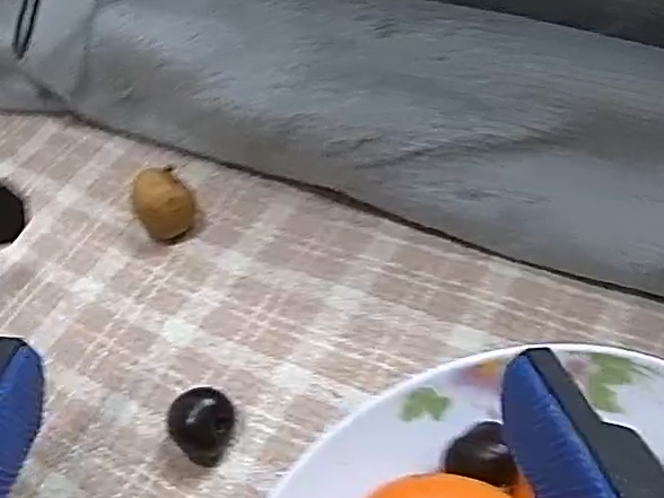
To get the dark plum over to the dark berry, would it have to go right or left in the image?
right

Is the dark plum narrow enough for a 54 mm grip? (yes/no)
yes

